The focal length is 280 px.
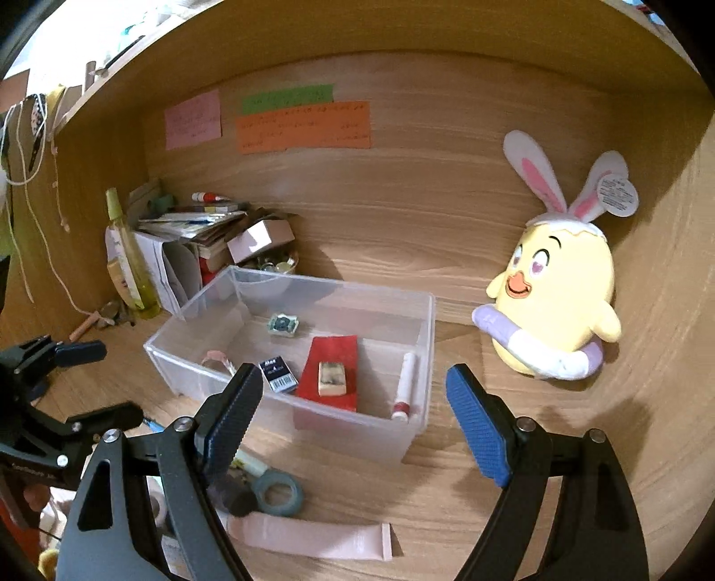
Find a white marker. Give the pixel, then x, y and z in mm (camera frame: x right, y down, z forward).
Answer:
[405, 385], at (53, 86, 259)

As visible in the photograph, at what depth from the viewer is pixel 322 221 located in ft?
1.285

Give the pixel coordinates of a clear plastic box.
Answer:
(358, 431)

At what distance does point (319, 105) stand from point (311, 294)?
0.818 ft

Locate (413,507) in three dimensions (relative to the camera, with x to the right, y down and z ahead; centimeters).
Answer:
(4.9, 16.7, 16.9)

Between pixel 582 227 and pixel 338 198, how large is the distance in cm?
30.6

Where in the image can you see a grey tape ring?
[279,494]

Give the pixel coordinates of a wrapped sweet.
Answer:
(283, 324)

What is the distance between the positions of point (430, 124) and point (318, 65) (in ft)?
0.547

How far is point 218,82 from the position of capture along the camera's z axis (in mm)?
298

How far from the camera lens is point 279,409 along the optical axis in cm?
19.2

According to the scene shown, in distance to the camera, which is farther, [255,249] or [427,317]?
[255,249]

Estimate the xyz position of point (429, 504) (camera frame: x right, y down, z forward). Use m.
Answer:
(0.062, 0.166, 0.169)

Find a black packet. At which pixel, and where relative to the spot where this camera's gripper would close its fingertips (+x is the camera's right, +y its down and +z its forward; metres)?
(278, 374), offset (-0.078, 0.044, 0.146)

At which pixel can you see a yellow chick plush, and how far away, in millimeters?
(559, 304), 200 millimeters

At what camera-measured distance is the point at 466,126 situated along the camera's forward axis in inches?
10.42

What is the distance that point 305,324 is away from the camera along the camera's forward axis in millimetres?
353

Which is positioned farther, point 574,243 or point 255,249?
point 255,249

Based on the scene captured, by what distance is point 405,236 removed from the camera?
369 mm

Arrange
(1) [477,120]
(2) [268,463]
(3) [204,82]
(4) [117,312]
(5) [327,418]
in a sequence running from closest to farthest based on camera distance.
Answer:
(5) [327,418], (2) [268,463], (1) [477,120], (3) [204,82], (4) [117,312]

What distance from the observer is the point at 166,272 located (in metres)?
0.307

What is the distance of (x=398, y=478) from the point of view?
0.192 meters

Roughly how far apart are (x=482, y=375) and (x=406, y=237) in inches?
8.09
